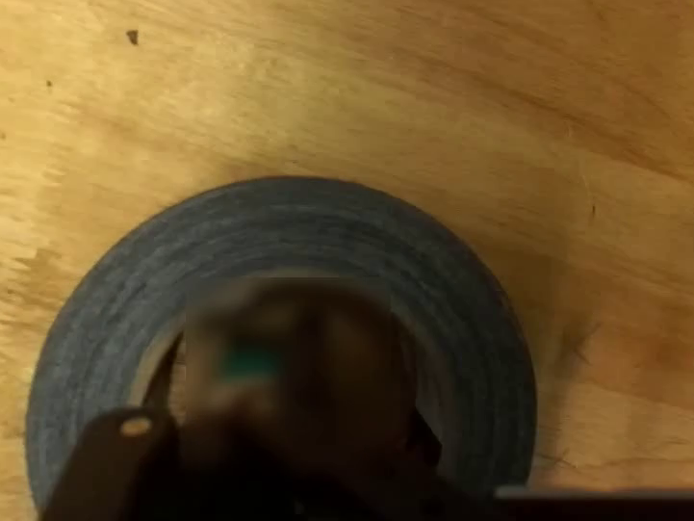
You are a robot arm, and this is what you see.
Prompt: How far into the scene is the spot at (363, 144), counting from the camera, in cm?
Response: That's 22 cm.

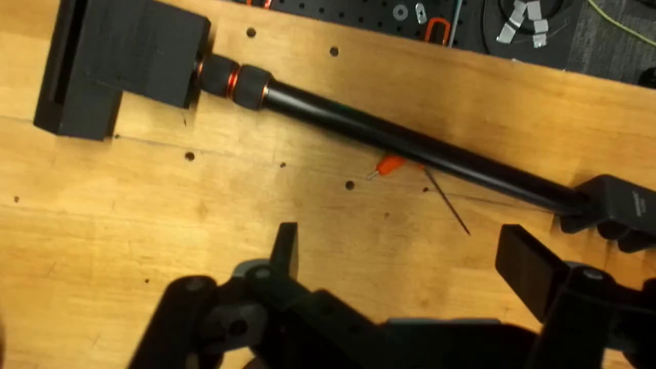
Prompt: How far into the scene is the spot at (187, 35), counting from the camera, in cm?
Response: That's 31 cm.

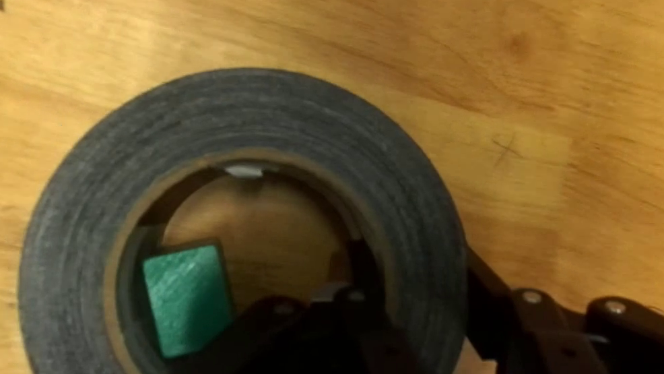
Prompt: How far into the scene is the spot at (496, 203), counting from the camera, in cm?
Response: That's 21 cm.

